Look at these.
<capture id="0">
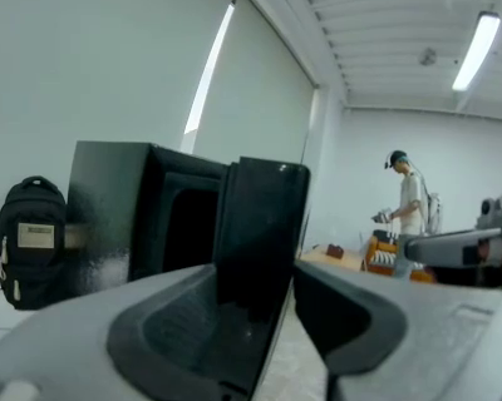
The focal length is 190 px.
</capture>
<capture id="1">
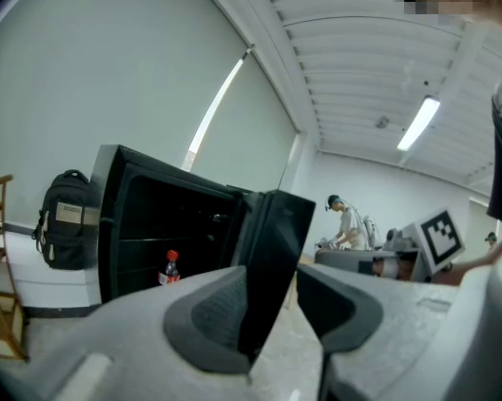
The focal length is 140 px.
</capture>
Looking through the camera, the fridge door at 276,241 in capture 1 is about 95 mm away.
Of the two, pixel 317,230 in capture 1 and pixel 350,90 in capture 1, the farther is pixel 317,230 in capture 1.
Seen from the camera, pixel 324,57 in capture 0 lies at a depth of 2016 mm.
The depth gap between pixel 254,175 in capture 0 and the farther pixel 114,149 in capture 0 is 64 mm.
